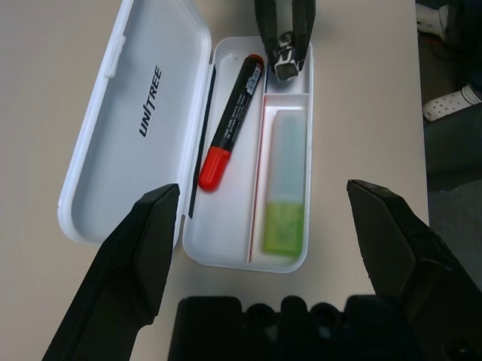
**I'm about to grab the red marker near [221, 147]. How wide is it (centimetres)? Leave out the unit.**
1.6

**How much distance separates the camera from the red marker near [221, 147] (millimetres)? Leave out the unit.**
226

